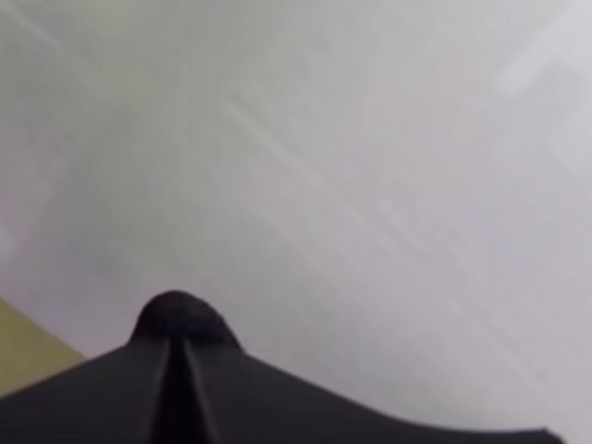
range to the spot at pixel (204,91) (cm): 49.0
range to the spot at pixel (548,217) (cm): 53.8
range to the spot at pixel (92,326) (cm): 63.7
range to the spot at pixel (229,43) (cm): 46.8
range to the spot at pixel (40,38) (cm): 46.6
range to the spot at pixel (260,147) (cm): 51.5
